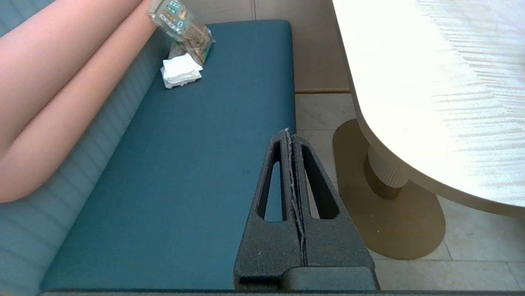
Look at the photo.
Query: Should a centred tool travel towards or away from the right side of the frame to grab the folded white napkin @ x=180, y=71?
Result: away from
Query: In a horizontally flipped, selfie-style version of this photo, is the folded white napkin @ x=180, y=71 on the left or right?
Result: right
